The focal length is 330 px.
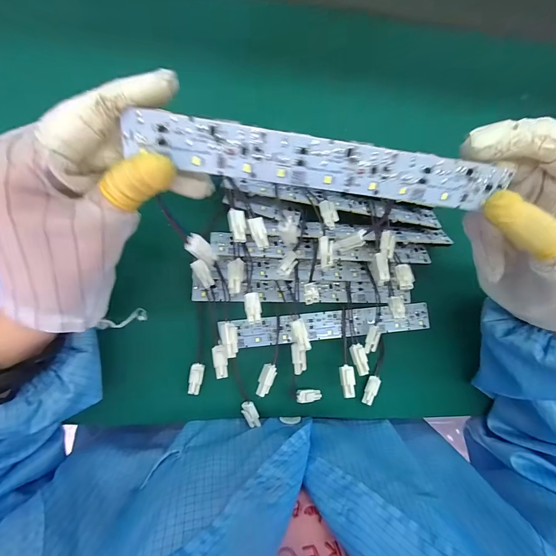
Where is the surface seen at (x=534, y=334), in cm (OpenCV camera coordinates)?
(18.1, 4.0, 23.2)

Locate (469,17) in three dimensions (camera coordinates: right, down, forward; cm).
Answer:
(22.8, -31.1, 39.3)

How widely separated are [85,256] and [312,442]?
0.212 meters

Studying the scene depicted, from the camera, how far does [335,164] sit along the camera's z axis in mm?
161

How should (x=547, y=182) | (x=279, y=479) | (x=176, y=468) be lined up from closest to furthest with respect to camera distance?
(x=547, y=182) → (x=279, y=479) → (x=176, y=468)

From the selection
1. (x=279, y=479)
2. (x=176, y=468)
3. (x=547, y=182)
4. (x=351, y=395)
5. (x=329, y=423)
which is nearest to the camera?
(x=547, y=182)

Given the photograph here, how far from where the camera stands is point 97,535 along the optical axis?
0.218m

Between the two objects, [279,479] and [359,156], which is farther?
[279,479]

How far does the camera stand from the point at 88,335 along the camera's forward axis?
0.225 m

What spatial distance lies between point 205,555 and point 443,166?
0.773 ft

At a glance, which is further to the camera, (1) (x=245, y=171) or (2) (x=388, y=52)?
(2) (x=388, y=52)

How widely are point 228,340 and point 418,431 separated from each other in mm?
247

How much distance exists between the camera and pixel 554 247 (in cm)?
16.4

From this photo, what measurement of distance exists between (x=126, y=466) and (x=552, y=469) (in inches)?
14.04

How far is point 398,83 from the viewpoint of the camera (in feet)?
1.101

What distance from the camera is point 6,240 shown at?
0.145m

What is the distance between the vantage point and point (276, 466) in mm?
222

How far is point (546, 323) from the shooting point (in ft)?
0.697

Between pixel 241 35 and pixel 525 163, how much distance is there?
0.305 m

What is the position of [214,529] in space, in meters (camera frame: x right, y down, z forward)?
(-0.036, 0.142, 0.185)

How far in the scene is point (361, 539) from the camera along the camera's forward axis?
0.627 feet

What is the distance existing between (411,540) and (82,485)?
0.226 m
